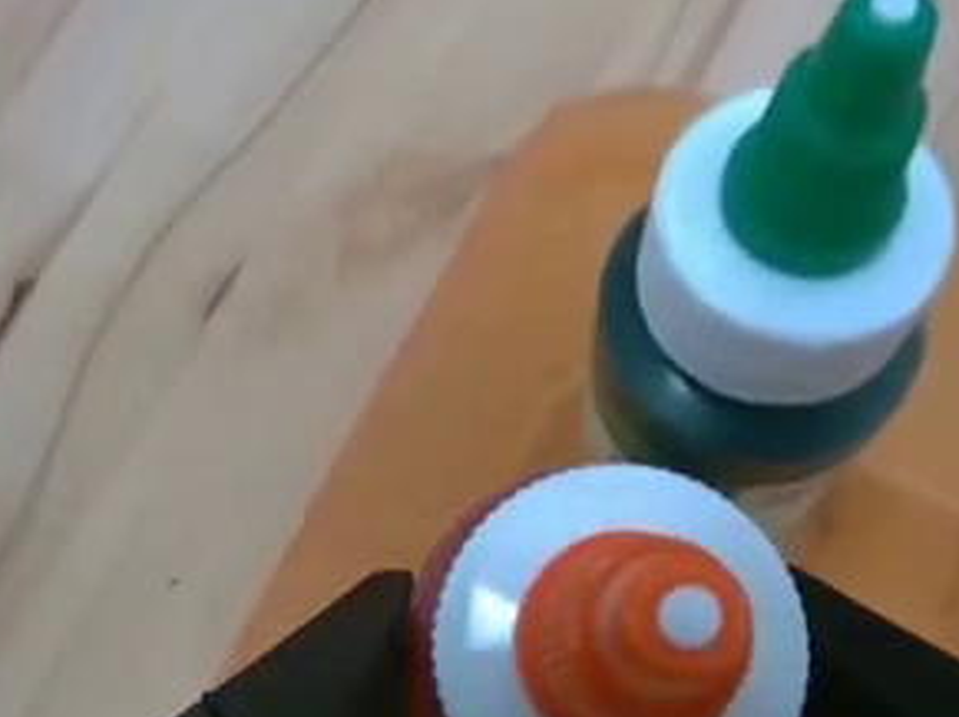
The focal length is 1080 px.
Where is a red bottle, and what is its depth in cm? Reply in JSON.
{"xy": [606, 659], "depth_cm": 7.6}
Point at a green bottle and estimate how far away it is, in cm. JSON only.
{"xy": [782, 279], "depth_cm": 9.0}
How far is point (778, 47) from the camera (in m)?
0.22
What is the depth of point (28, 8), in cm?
23.5
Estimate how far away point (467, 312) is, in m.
0.20
